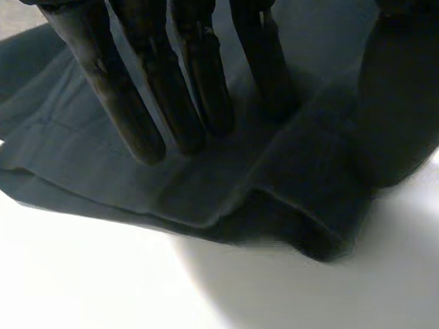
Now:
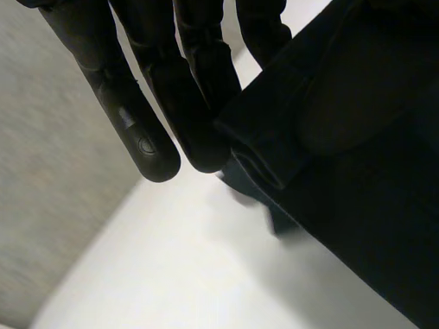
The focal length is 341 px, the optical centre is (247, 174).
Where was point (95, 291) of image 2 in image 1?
out of view
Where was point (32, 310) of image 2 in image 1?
out of view
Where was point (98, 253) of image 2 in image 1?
out of view
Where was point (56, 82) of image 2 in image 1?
out of view
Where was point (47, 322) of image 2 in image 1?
out of view
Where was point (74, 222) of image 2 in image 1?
out of view
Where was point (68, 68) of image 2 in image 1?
out of view
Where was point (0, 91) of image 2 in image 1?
out of view
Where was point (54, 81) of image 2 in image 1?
out of view
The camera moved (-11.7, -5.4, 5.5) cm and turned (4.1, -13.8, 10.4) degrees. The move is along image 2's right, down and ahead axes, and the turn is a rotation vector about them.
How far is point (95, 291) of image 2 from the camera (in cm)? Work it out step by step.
In image 1: out of view, so can't triangulate
Depth ≈ 52.1 cm
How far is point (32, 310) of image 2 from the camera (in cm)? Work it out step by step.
In image 1: out of view, so can't triangulate
Depth ≈ 64.5 cm
